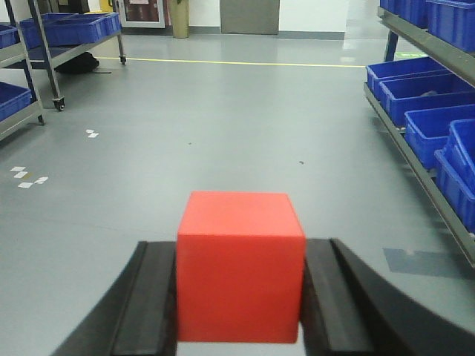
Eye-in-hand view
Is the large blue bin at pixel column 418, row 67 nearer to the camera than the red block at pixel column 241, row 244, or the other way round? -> The red block.
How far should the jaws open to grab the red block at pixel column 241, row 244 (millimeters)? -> 34 millimeters.
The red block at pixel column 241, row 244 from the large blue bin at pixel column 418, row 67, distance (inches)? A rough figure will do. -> 109 inches.
